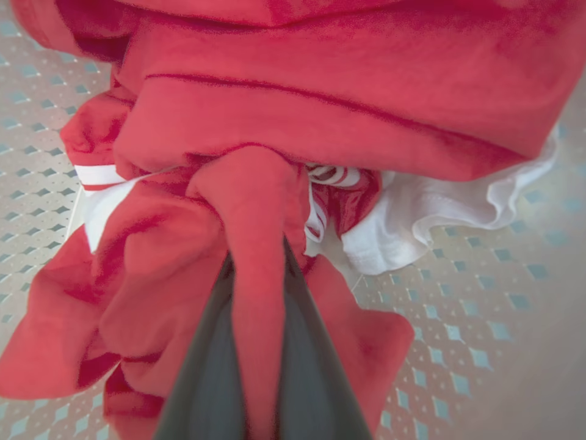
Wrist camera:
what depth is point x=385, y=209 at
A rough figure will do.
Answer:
approx. 0.16 meters
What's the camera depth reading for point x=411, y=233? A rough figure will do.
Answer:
approx. 0.15 meters
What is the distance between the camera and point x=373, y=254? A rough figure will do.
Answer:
approx. 0.17 meters
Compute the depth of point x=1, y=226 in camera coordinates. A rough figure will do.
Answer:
approx. 0.15 meters
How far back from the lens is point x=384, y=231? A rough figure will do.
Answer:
approx. 0.16 meters
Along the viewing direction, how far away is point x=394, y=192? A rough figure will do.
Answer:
approx. 0.16 meters
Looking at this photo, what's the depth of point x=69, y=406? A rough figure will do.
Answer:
approx. 0.15 meters
